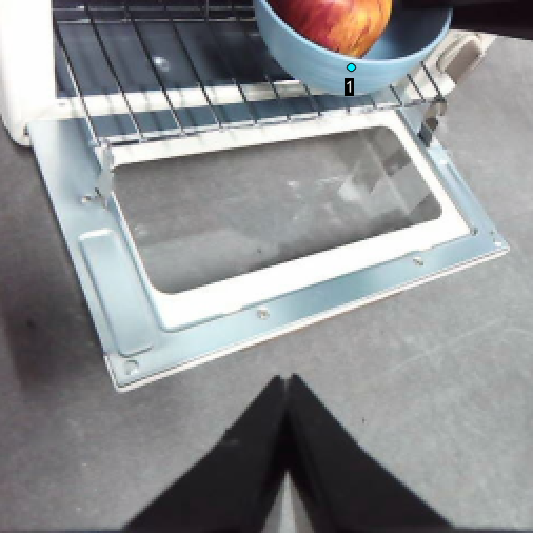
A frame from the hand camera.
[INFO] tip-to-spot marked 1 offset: Right: 3 cm, up: 8 cm, forward: 20 cm
